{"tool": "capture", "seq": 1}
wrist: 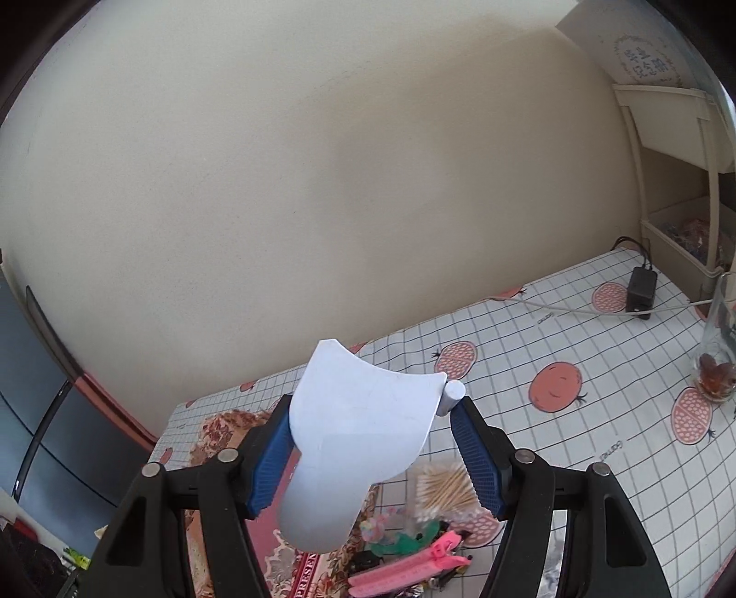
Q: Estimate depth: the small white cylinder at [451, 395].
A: The small white cylinder at [451, 395] sits about 10.3cm away.
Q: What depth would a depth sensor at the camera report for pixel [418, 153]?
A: 37.1cm or so.
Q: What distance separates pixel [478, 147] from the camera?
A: Approximately 35.2cm.
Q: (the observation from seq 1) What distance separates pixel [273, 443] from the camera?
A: I'd estimate 8.4cm.
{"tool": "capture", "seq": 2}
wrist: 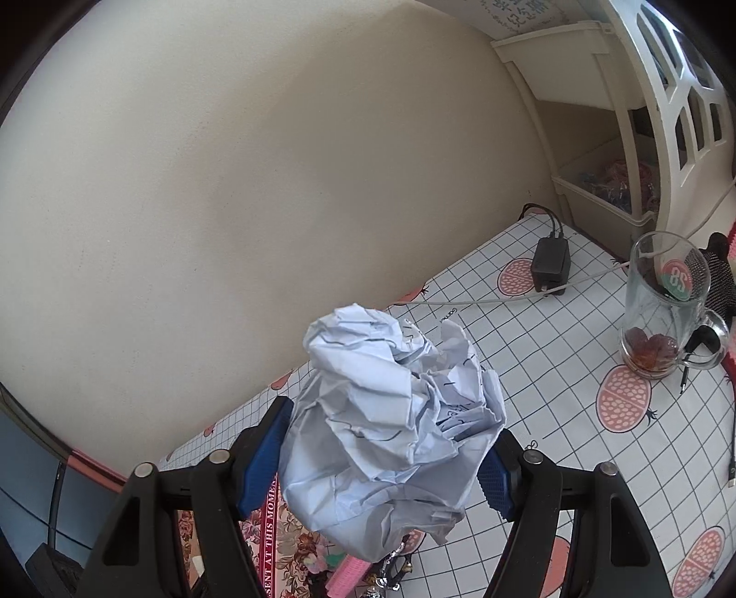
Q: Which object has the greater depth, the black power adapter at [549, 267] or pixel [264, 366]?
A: Pixel [264, 366].
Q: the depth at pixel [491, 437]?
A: Roughly 7.8cm from the viewpoint.
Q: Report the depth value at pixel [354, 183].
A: The depth is 39.3cm.
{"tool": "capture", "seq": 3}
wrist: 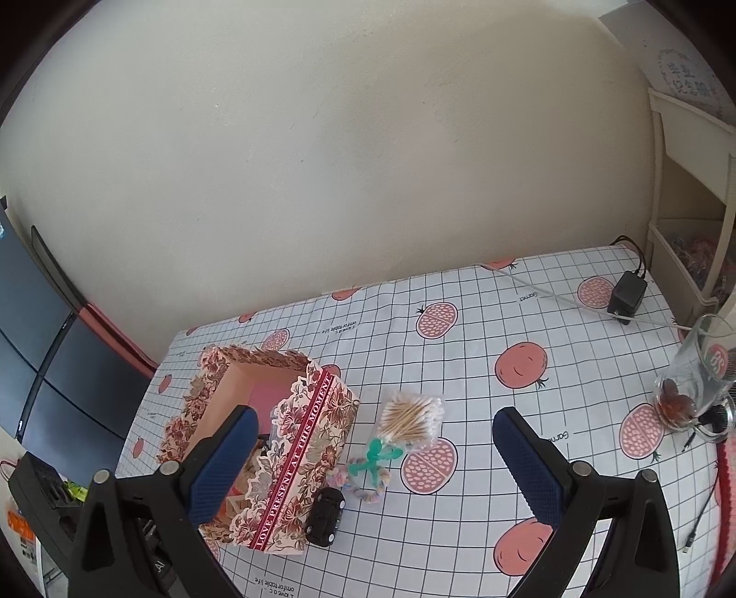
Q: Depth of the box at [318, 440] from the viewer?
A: The box at [318, 440] sits about 29.8cm away.
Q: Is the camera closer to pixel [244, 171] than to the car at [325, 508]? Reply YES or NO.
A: NO
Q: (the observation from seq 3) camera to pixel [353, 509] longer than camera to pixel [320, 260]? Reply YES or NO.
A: NO
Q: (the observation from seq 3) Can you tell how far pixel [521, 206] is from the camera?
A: Roughly 41.3cm from the viewpoint.
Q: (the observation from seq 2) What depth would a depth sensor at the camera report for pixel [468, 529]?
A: The camera is 20.6cm from pixel [468, 529].
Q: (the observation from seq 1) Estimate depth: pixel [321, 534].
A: Somewhere near 8.5cm.
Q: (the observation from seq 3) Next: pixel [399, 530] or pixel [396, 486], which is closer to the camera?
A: Pixel [399, 530], by the look of it.
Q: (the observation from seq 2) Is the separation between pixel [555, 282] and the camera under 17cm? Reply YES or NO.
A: NO
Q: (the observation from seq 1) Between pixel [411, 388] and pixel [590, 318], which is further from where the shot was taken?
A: Pixel [590, 318] sits farther back.
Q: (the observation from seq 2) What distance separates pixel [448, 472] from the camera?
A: That's 7.7cm.
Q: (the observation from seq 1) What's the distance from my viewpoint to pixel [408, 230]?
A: That's 45.1cm.
